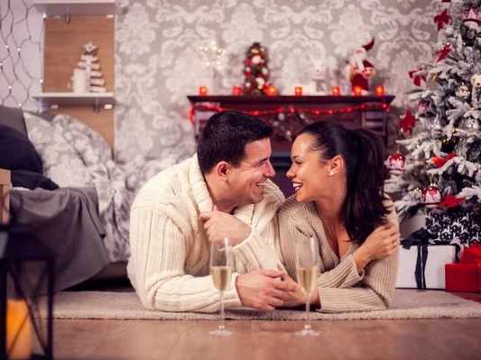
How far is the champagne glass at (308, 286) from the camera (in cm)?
145.1
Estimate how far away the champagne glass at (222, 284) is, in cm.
145.6
